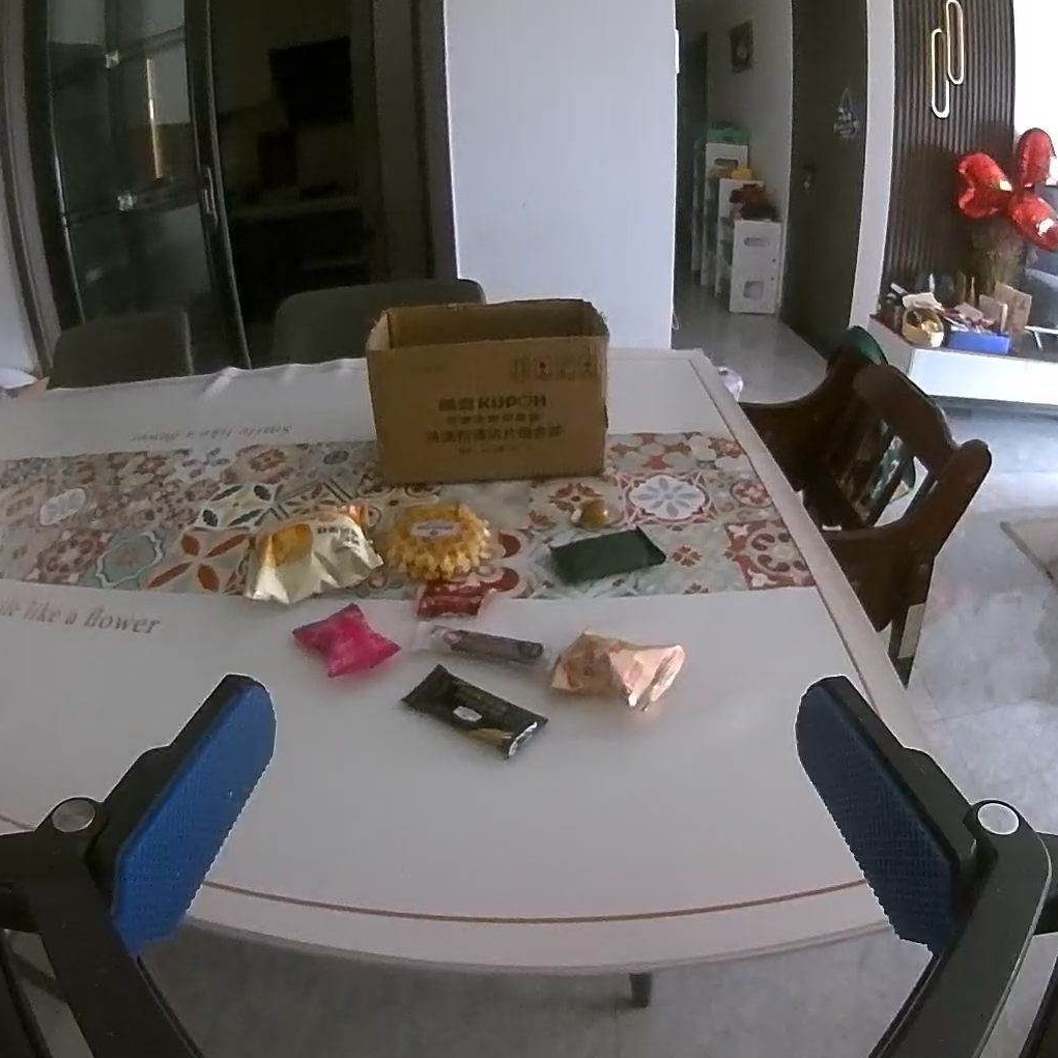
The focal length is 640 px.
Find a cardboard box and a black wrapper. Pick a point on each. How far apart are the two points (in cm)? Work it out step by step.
Cardboard box: at (486, 390), depth: about 59.9 cm
Black wrapper: at (475, 711), depth: about 39.6 cm
Offset in the image plane: about 23.8 cm
Depth offset = 59.9 - 39.6 = 20.3 cm
Distance = sqrt(offset in the image plane^2 + depth offset^2) = sqrt(23.8^2 + 20.3^2) = 31.3 cm
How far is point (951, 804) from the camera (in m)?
0.066
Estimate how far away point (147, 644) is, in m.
0.452
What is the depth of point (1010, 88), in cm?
179.7
